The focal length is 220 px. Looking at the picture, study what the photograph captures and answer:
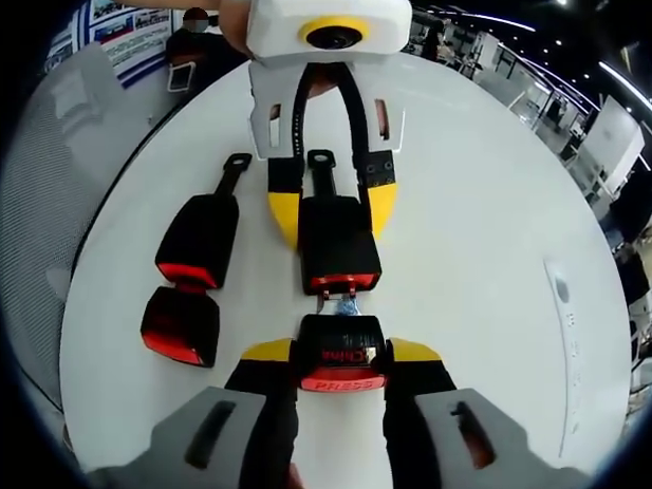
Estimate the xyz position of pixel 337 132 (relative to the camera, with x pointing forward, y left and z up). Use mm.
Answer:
(267, -14, 146)

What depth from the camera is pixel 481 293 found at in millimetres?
166

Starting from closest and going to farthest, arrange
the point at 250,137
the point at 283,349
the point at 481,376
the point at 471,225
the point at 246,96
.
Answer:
1. the point at 283,349
2. the point at 481,376
3. the point at 471,225
4. the point at 250,137
5. the point at 246,96

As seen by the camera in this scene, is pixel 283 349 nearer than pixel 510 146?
Yes

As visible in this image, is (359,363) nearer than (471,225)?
Yes

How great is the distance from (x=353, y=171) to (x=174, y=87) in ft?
5.860

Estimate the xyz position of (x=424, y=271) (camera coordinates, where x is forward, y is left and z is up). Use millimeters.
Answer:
(172, -81, -23)

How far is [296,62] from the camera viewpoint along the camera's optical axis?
0.091m

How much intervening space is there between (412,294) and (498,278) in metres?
0.108

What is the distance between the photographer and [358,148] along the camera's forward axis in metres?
0.131

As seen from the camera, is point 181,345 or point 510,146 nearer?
point 181,345

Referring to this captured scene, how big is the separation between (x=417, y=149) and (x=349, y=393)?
29.0 centimetres

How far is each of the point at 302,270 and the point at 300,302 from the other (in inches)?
0.88

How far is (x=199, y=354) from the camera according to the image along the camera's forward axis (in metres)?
0.102

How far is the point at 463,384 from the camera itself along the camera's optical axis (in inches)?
4.79

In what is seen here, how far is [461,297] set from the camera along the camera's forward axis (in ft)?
0.533

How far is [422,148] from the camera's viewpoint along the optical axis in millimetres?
271

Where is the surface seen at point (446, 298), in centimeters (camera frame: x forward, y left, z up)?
(16.1, -9.8, -4.4)

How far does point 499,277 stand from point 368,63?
0.220 metres

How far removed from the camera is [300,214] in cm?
16.1

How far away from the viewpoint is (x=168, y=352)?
0.323 ft

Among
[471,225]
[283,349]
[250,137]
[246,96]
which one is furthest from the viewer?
[246,96]

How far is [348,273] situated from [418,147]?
0.234 m
